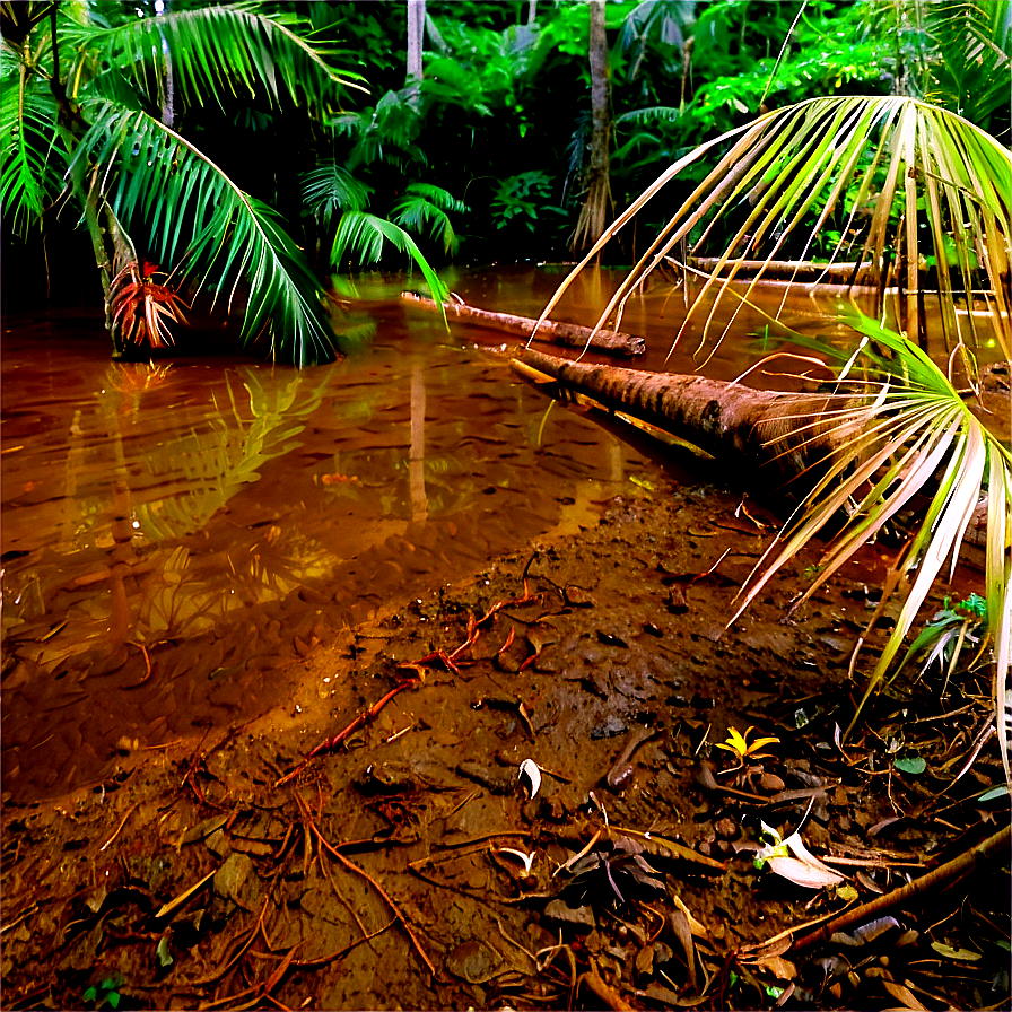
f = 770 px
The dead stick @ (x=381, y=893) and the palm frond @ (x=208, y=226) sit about 3.6 m from each other.
